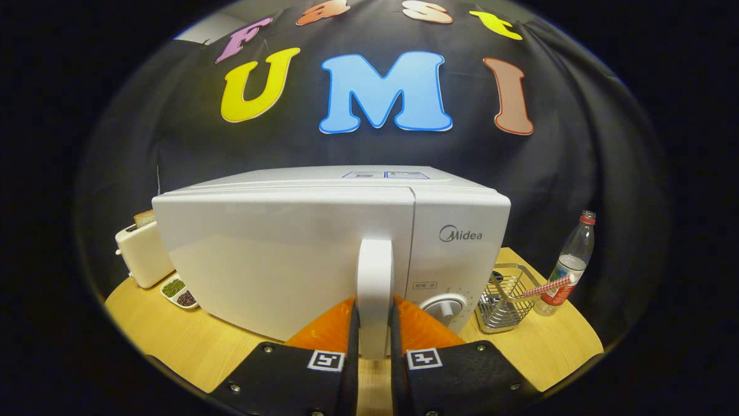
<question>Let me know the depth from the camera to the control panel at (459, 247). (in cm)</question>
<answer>Its depth is about 12.7cm.</answer>
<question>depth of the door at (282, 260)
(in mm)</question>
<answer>Roughly 139mm.</answer>
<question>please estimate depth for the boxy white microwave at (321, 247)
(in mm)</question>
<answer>Depth: 133mm.</answer>
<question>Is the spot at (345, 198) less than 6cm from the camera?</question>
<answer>Nope</answer>
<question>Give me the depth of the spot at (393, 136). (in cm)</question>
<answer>48.3cm or so.</answer>
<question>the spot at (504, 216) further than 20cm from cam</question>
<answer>Nope</answer>
